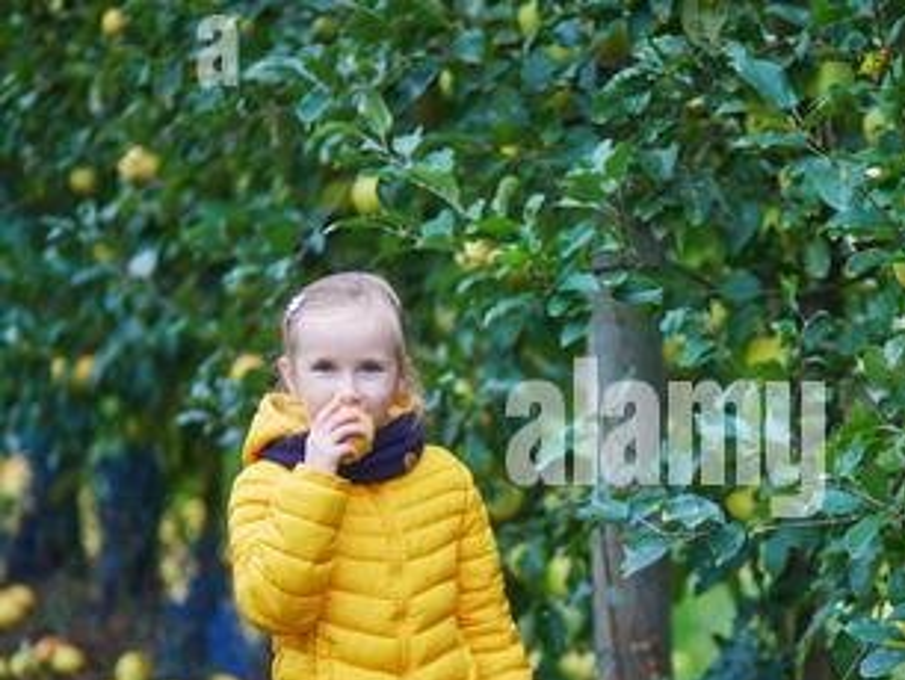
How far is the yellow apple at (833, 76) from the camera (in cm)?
523.3
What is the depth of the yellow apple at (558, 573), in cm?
742.8
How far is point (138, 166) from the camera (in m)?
7.48
